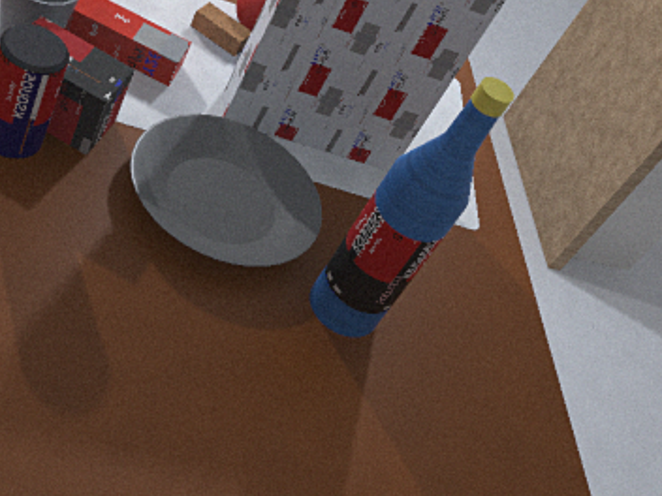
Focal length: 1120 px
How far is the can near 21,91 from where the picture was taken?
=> 1.02m.
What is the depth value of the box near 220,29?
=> 1.33m.
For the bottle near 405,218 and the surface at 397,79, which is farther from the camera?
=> The surface at 397,79.
